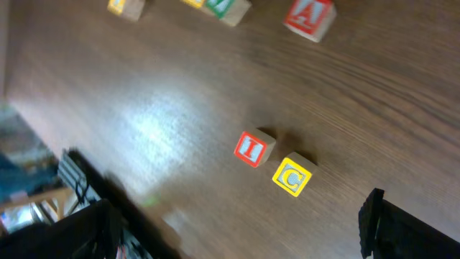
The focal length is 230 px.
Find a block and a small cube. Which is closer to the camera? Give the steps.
Block: at (312, 14), depth: about 20.2 cm
Small cube: at (296, 169), depth: about 22.4 cm
Comparison: 20.2 < 22.4
Answer: block
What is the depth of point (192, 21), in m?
0.301
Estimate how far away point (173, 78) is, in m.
0.327
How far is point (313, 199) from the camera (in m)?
0.249
